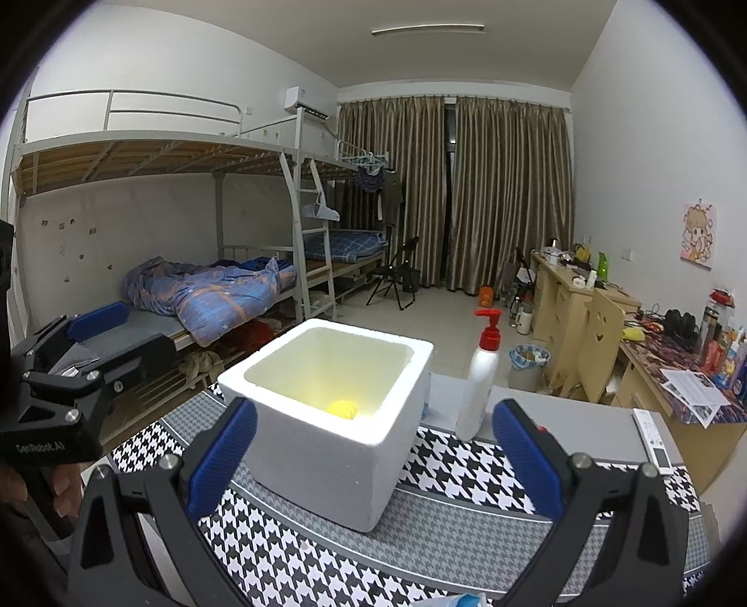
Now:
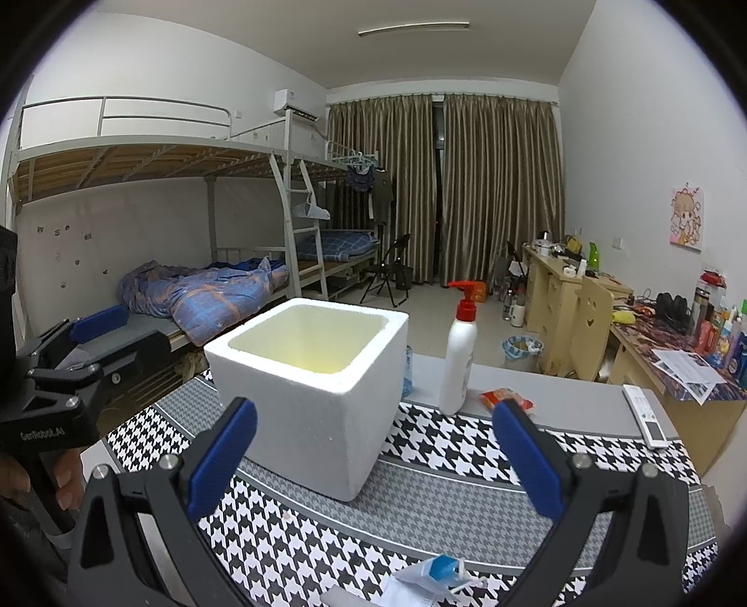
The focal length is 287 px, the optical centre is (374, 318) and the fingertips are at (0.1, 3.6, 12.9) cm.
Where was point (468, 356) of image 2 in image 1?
[489, 384]
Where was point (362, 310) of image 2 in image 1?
[385, 337]
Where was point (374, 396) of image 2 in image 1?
[400, 434]
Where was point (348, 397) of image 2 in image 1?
[380, 447]
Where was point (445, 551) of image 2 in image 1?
[461, 580]
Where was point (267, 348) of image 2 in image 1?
[285, 377]
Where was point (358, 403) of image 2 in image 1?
[386, 448]
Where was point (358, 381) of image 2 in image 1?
[389, 429]
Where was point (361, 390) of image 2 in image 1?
[393, 435]
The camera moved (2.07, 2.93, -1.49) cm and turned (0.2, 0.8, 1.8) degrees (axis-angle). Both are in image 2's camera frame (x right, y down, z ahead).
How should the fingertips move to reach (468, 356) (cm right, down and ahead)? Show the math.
Same point in image 1: (489, 384)
Lens distortion: too large to triangulate
Depth by eye ~ 32.6 cm
Right of the camera ~ 11.1 cm
Down from the camera ~ 4.5 cm
Offset = (right, down, depth) - fingertips = (11.1, 4.5, 32.6) - (0.1, 3.6, 12.9) = (11.0, 0.9, 19.7) cm
Between the fingers? no
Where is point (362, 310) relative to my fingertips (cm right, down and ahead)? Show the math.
Same point in image 1: (385, 337)
Lens distortion: small
Corrected for the turn = (385, 337) rotated by (-0.2, -0.8, -1.8) degrees = (382, 338)
Parallax in y = 338 - 310 = 28 px
Pixels from centre = 338 - 318 = 20 px
Depth = (focal length * move down - pixels from centre * move ahead) / parallax = (287 * 2.93 - 20 * (-1.49)) / 28 = (840.91 - (-29.8)) / 28 = 870.71 / 28 = 31.1 cm
Right of the camera = (x - centre x) * depth / focal length = (362 - 374) * 31.1 / 287 = -1.3 cm
Down from the camera = (y - centre y) * depth / focal length = (310 - 318) * 31.1 / 287 = -0.9 cm
Offset = (right, down, depth) - fingertips = (-1.3, -0.9, 31.1) - (0.1, 3.6, 12.9) = (-1.4, -4.5, 18.2) cm
Between the fingers? no
